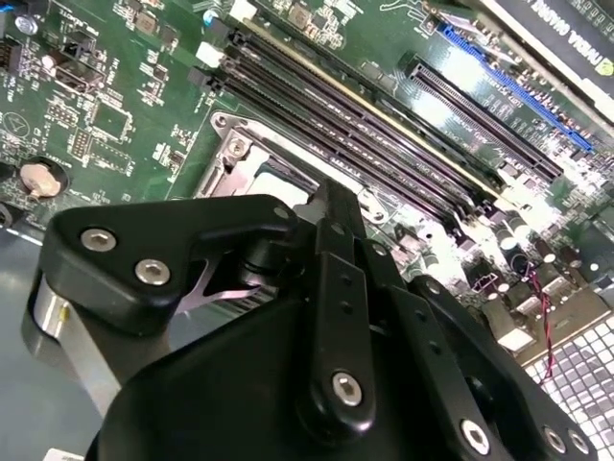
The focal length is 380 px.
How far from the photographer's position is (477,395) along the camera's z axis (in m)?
0.095

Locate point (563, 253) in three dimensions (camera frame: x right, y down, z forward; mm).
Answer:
(144, 14, 210)

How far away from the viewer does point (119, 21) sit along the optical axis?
0.158m

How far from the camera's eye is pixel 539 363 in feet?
0.689

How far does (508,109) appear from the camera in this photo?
17.1 centimetres

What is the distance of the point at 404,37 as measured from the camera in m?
0.156

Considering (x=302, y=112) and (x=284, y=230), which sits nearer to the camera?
(x=284, y=230)

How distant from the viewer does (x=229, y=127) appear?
0.180m

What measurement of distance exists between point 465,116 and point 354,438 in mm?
144

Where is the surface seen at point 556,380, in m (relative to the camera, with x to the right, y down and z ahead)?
(0.133, 0.081, 0.199)

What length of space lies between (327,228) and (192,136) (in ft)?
0.332

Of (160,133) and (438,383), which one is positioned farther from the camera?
(160,133)

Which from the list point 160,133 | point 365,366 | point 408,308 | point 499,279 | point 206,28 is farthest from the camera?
point 499,279

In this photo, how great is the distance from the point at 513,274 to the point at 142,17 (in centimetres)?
23.3

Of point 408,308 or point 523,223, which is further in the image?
point 523,223

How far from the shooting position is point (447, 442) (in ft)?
0.206

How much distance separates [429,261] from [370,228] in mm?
40

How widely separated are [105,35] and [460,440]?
0.623ft

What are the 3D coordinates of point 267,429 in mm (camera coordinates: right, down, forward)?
(-6, 32, 61)

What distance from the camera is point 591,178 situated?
0.619 ft

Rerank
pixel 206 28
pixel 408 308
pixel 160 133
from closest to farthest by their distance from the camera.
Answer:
pixel 408 308 < pixel 206 28 < pixel 160 133

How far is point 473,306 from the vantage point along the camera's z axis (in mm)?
240

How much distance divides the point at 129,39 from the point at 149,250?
126 millimetres
